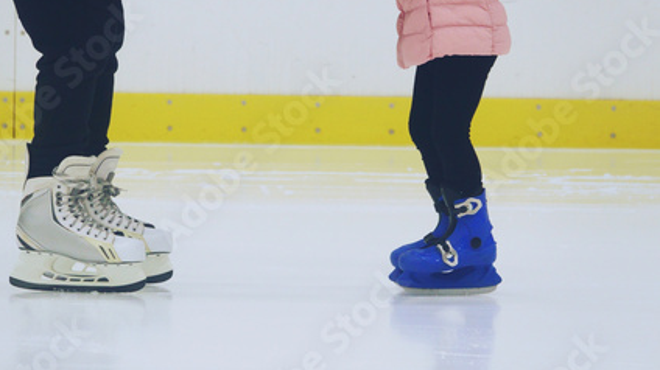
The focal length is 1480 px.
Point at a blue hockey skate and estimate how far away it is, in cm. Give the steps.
Position in the image: (455, 252)
Edge pixels: (422, 293), (486, 198)
Span in pixels = sqrt((486 - 422)^2 + (293 - 198)^2) = 115 px
True span ≈ 24.0 cm
Depth = focal length * true span / span in pixels = 1480 * 24.0 / 115 = 308.9 cm
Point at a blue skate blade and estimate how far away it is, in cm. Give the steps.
Position in the image: (450, 280)
Edge pixels: (393, 280), (502, 280)
Span in pixels = 502 - 393 = 109 px
True span ≈ 22.8 cm
Depth = focal length * true span / span in pixels = 1480 * 22.8 / 109 = 309.6 cm
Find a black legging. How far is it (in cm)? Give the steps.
Position in the image: (449, 118)
Edge pixels: (449, 185), (450, 56)
Span in pixels = sqrt((450 - 449)^2 + (185 - 56)^2) = 129 px
True span ≈ 27.3 cm
Depth = focal length * true span / span in pixels = 1480 * 27.3 / 129 = 313.2 cm
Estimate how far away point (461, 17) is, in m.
3.101
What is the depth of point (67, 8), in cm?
301.9
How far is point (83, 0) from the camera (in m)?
3.030
